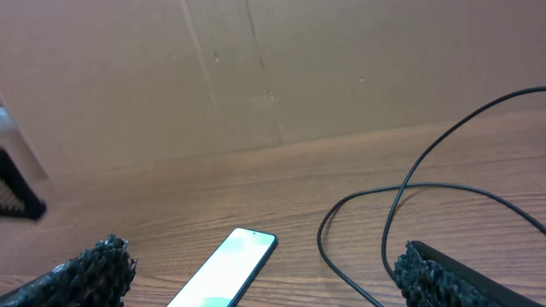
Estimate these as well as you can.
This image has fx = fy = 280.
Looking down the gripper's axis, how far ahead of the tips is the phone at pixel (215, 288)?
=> 0.150 m
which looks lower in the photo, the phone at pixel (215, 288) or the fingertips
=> the phone at pixel (215, 288)
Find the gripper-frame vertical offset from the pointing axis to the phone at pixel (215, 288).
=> 0.203 m down
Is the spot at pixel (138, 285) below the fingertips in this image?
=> yes
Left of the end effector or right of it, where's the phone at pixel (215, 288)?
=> left
